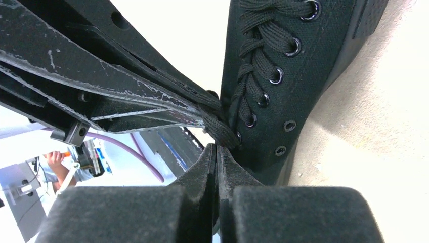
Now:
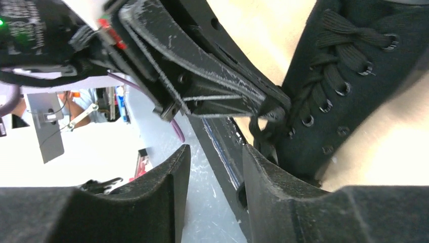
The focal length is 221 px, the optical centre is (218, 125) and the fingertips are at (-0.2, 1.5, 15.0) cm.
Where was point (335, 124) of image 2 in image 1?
[278, 118]
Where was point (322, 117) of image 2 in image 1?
[263, 113]
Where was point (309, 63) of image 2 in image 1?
[238, 53]
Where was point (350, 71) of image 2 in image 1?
[278, 54]
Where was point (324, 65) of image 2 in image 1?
[251, 52]
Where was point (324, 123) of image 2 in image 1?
[267, 120]
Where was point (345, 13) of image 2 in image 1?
out of view
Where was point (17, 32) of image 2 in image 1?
out of view
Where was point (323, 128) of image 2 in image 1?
[267, 126]
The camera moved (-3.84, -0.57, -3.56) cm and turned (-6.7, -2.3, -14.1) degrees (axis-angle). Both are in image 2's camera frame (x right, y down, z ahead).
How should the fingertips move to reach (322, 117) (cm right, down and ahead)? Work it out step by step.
In image 1: (263, 113)
Lens distortion: small
Corrected for the turn = (263, 113) rotated by (6.7, 2.3, 14.1) degrees = (278, 100)
Disparity in x = 278 - 322 = -44 px
Pixels from centre = 278 - 218 = 60 px
Depth = (focal length * move right - pixels from centre * move ahead) / disparity = (221 * (-3.84) - 60 * (-3.56)) / (-44) = (-848.64 - (-213.6)) / (-44) = -635.04 / (-44) = 14.4 cm
Right of the camera = (x - centre x) * depth / focal length = (322 - 218) * 14.4 / 221 = 6.8 cm
Down from the camera = (y - centre y) * depth / focal length = (117 - 125) * 14.4 / 221 = -0.5 cm
Offset = (right, down, depth) - fingertips = (6.8, -0.5, 14.4) - (-0.2, 1.5, 15.0) = (7.0, -2.0, -0.6) cm
Would closing now pinch that exact spot? no
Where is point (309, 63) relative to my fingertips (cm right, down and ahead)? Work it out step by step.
In image 1: (238, 53)
Lens distortion: small
Corrected for the turn = (238, 53) rotated by (6.7, 2.3, 14.1) degrees = (269, 32)
Disparity in x = 269 - 309 = -40 px
Pixels from centre = 269 - 218 = 51 px
Depth = (focal length * move right - pixels from centre * move ahead) / disparity = (221 * (-3.84) - 51 * (-3.56)) / (-40) = (-848.64 - (-181.56)) / (-40) = -667.08 / (-40) = 16.7 cm
Right of the camera = (x - centre x) * depth / focal length = (309 - 218) * 16.7 / 221 = 6.9 cm
Down from the camera = (y - centre y) * depth / focal length = (63 - 125) * 16.7 / 221 = -4.7 cm
Offset = (right, down, depth) - fingertips = (6.9, -4.7, 16.7) - (-0.2, 1.5, 15.0) = (7.1, -6.2, 1.7) cm
Would closing now pinch that exact spot? no
